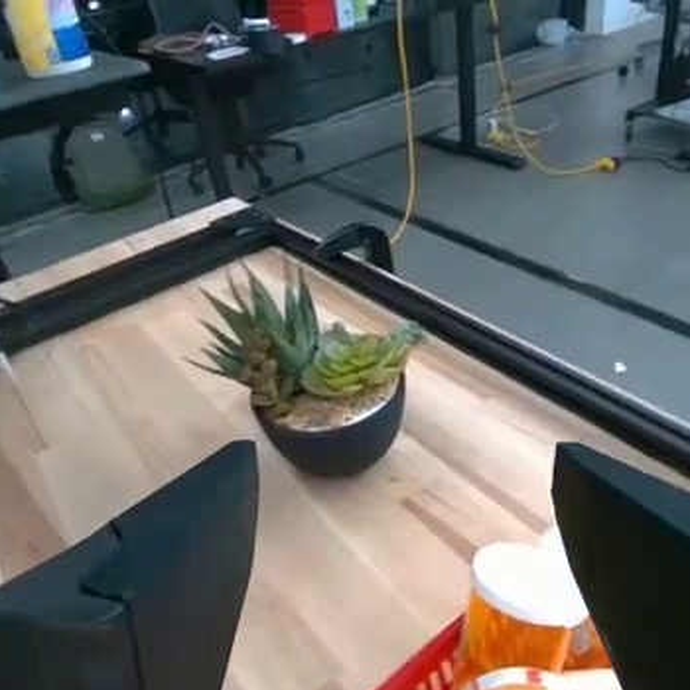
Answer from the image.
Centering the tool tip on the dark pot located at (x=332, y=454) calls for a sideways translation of 2.6 cm to the left.
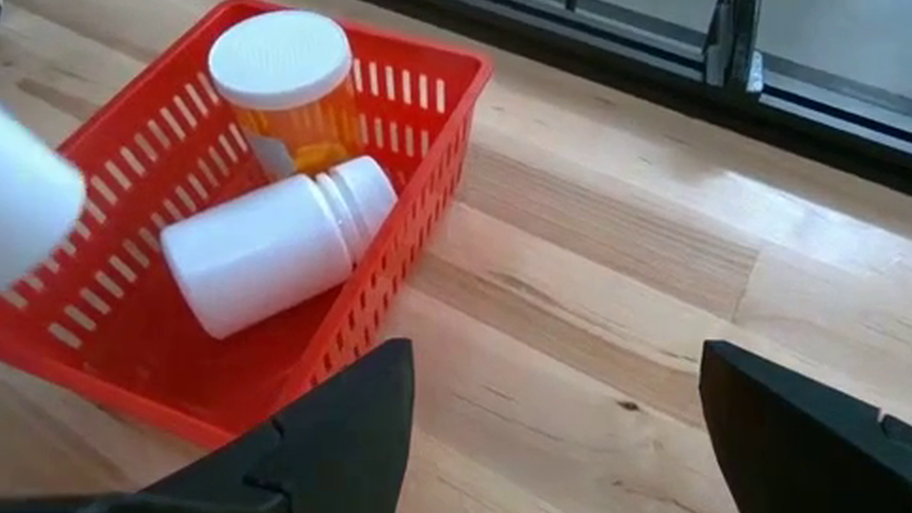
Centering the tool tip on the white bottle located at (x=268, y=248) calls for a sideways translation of 8.6 cm to the left.
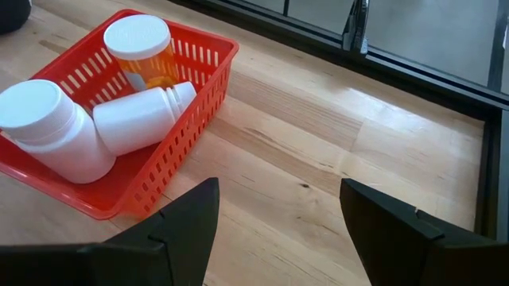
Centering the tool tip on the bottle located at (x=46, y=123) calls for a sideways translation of 12.7 cm to the left.
